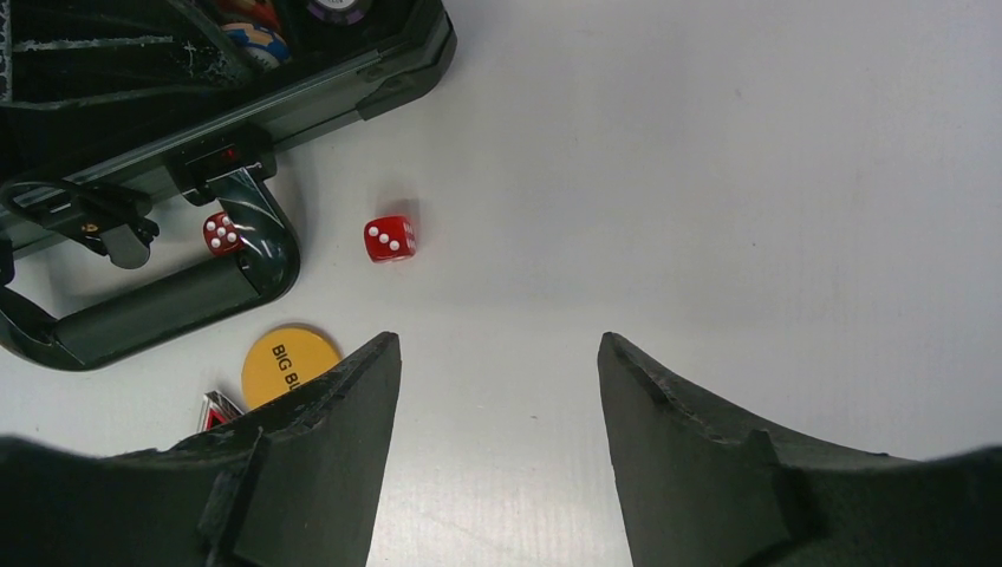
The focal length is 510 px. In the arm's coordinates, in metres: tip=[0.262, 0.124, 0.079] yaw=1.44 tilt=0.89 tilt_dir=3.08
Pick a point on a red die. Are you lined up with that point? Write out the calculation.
Red die: pixel (391, 245)
Where the gripper would land if lowered vertically: (514, 321)
Error right in the image: about -0.050 m
Error up in the image: about 0.033 m
Image right, in the arm's axes = (cos(yaw), sin(yaw)) = (cos(1.44), sin(1.44)) = (0.130, 0.991)
Image up, in the arm's axes = (-sin(yaw), cos(yaw)) = (-0.991, 0.130)
Move = error right * image right + error up * image up = -0.050 * (0.130, 0.991) + 0.033 * (-0.991, 0.130) = (-0.039, -0.045) m
Goal = tip + move = (0.262, 0.124) + (-0.039, -0.045) = (0.223, 0.079) m
Length of the move = sqrt((-0.039)^2 + (-0.045)^2) = 0.060 m
Lined up (within 0.02 m)? 0.060 >= 0.02, so no
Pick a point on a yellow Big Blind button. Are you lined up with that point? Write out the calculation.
Yellow Big Blind button: pixel (293, 354)
Where the gripper would land if lowered vertically: (514, 321)
Error right in the image: about -0.099 m
Error up in the image: about -0.016 m
Image right, in the arm's axes = (cos(yaw), sin(yaw)) = (cos(1.44), sin(1.44)) = (0.130, 0.991)
Image up, in the arm's axes = (-sin(yaw), cos(yaw)) = (-0.991, 0.130)
Move = error right * image right + error up * image up = -0.099 * (0.130, 0.991) + (-0.016) * (-0.991, 0.130) = (0.003, -0.100) m
Goal = tip + move = (0.262, 0.124) + (0.003, -0.100) = (0.265, 0.024) m
Length of the move = sqrt(0.003^2 + (-0.100)^2) = 0.100 m
Lined up (within 0.02 m)? 0.100 >= 0.02, so no
